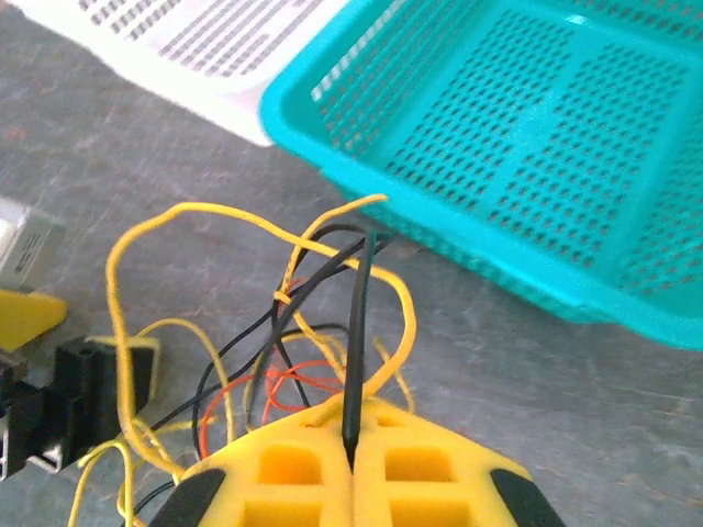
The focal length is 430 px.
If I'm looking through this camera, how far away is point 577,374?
approximately 26.9 centimetres
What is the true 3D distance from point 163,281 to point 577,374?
approximately 29.4 centimetres
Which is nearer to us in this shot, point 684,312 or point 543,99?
point 684,312
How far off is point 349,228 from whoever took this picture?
approximately 31.9 centimetres
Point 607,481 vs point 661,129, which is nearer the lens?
point 607,481
